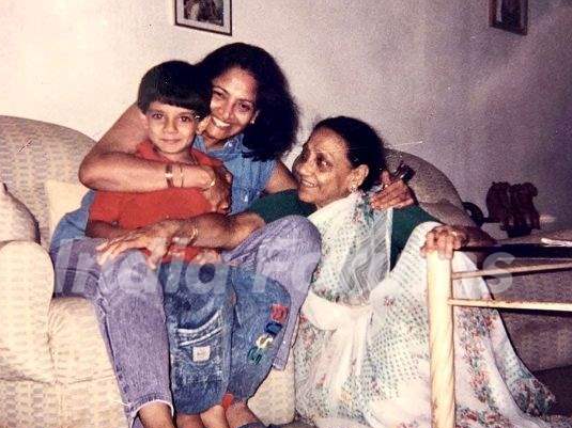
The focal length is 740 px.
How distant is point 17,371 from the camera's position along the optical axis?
150 cm

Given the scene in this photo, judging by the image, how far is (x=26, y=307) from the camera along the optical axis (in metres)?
1.48

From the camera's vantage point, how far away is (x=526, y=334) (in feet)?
8.44

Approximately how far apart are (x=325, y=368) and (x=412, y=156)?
1.48m

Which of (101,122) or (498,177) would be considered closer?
(101,122)

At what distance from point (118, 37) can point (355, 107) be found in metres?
1.32

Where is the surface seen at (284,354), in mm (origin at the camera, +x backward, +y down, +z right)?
(-1832, 346, -3)

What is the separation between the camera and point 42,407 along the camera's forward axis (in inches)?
60.3

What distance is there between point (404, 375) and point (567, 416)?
0.52 m

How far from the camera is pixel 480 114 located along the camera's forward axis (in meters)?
4.27

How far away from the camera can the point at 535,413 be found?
1.88 metres

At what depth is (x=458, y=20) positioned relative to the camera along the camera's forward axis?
161 inches

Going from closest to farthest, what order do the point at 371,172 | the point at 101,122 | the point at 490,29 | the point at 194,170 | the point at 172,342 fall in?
the point at 172,342 → the point at 194,170 → the point at 371,172 → the point at 101,122 → the point at 490,29

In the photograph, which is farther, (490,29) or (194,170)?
(490,29)

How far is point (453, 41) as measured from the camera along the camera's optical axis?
407 cm

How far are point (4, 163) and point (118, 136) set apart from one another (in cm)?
35

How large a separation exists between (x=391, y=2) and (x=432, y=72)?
0.46m

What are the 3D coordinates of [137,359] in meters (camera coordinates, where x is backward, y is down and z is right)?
(-1.37, 0.27, -0.27)

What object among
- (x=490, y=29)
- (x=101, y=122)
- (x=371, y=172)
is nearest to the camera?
(x=371, y=172)

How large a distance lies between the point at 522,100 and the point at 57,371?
3.75 metres

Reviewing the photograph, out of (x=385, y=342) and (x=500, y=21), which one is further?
(x=500, y=21)

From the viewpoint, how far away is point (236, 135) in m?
2.18

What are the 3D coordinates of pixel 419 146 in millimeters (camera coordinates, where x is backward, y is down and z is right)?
(-3867, -350, 694)
